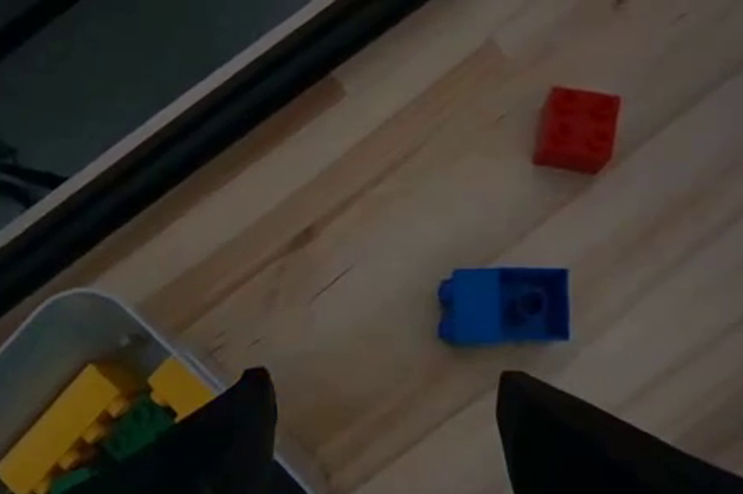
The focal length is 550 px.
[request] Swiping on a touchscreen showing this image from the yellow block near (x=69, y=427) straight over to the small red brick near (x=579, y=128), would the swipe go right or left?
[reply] right
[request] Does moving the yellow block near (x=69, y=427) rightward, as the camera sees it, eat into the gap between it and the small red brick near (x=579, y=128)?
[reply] yes
